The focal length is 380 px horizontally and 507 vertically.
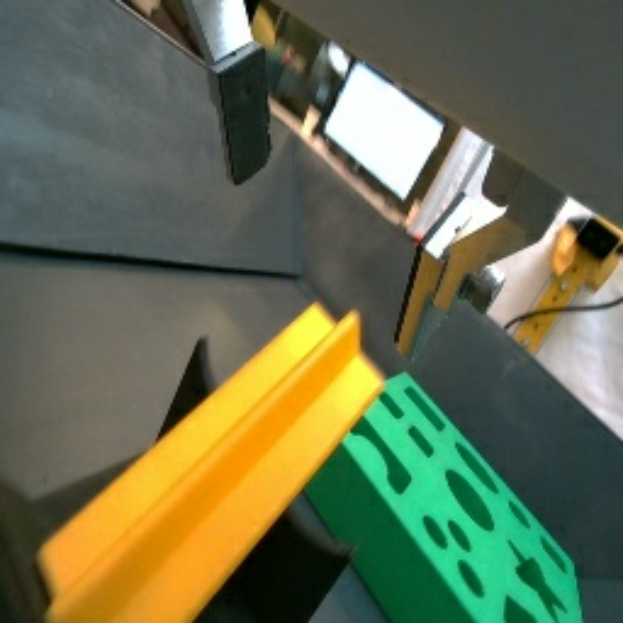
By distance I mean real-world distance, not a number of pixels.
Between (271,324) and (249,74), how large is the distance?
13.84 inches

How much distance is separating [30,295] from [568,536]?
2.040 feet

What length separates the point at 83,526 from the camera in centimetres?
14.6

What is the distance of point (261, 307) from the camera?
0.492 metres

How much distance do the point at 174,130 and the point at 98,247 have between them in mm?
155

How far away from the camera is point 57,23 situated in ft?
1.096

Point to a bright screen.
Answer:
(378, 127)

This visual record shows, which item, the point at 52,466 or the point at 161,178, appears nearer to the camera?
the point at 52,466

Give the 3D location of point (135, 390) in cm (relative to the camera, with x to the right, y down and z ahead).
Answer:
(-12.2, 4.3, 27.2)

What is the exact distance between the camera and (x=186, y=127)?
45.8cm

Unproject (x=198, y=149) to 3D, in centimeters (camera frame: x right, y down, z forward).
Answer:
(-13.2, -15.1, 47.1)

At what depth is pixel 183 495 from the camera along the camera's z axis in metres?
0.143

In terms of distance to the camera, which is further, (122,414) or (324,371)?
(122,414)

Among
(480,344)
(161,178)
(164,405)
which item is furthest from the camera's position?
(480,344)

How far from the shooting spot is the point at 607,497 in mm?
475

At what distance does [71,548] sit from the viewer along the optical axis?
142 mm

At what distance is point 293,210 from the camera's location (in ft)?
2.177

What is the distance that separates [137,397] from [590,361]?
2.052 feet
